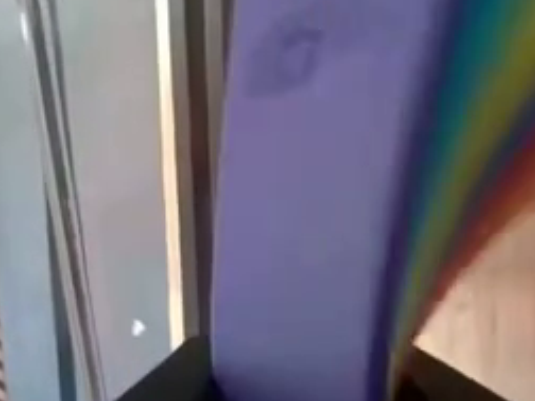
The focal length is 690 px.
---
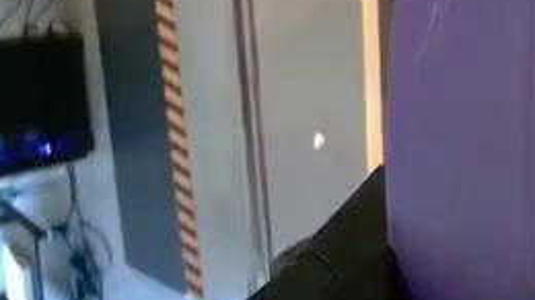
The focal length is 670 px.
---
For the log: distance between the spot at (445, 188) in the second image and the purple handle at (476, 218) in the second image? 6 mm
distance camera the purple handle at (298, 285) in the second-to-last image 74 mm
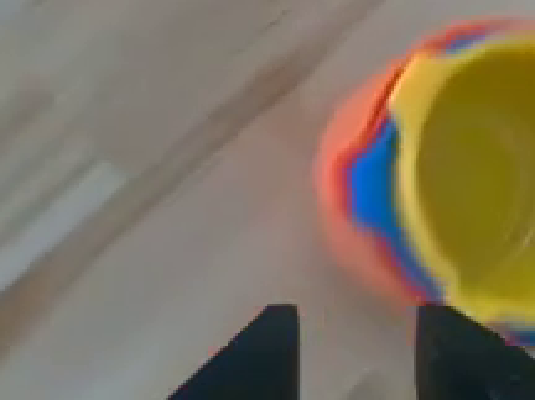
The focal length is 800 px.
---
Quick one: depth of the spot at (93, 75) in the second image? 2567 mm
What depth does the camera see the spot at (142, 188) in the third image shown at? 237 mm
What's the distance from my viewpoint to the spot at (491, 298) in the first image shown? 159 mm
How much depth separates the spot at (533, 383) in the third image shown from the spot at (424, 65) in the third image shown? 113 mm
